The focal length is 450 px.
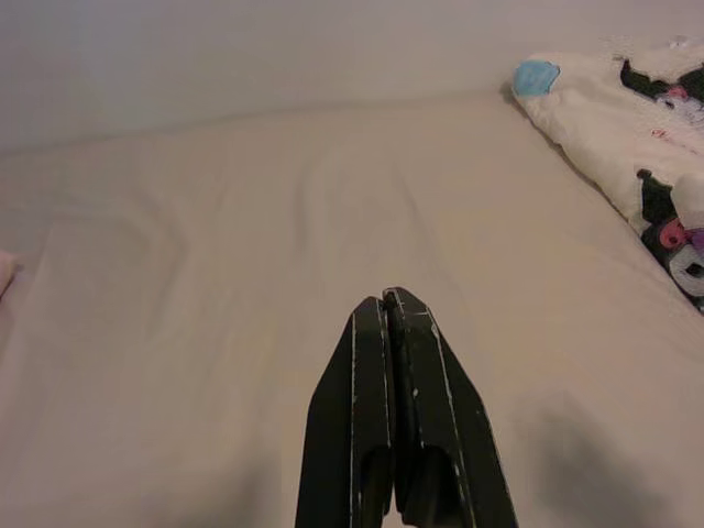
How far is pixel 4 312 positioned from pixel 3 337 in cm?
4.3

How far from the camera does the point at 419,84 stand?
0.886 m

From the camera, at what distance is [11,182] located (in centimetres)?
80.0

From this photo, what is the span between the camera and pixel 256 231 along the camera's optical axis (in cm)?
62.4

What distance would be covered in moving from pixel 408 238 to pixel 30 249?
1.809 feet

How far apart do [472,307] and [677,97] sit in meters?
0.645

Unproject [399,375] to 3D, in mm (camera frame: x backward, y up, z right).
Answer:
(-78, -19, 7)

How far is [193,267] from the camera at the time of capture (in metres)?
0.581

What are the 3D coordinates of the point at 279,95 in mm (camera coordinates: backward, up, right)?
(-857, 321, -149)

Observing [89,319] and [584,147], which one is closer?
[89,319]

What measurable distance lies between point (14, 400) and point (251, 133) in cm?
54.2

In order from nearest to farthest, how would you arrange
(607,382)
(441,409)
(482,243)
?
(441,409)
(607,382)
(482,243)

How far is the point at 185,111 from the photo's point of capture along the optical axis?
2.797 ft

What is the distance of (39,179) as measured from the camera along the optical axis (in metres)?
0.797

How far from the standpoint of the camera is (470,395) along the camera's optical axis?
0.241 feet

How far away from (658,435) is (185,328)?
1.607 ft

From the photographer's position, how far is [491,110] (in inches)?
33.64

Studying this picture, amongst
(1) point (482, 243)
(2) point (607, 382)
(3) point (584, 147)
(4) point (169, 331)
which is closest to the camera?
(2) point (607, 382)

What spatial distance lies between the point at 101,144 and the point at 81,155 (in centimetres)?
4.0

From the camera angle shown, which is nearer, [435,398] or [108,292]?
[435,398]

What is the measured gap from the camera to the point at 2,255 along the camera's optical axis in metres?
0.604

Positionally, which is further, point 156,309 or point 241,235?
point 241,235

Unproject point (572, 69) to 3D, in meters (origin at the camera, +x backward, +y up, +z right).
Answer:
(-0.831, 0.358, 0.396)
